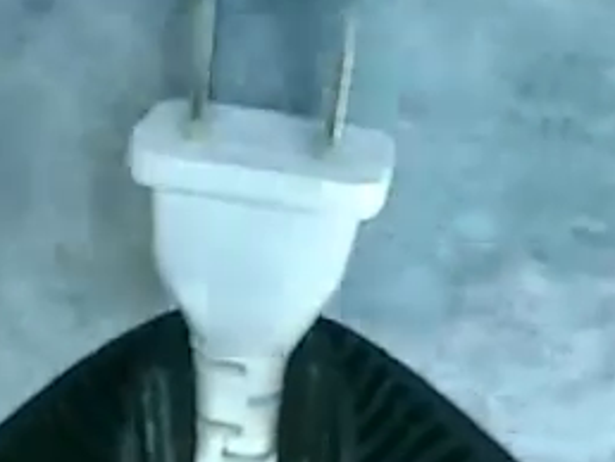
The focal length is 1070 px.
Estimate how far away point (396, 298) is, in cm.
11.9
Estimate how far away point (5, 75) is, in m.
0.11
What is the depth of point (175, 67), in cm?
10.9
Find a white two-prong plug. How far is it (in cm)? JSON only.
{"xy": [265, 194], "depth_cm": 10.0}
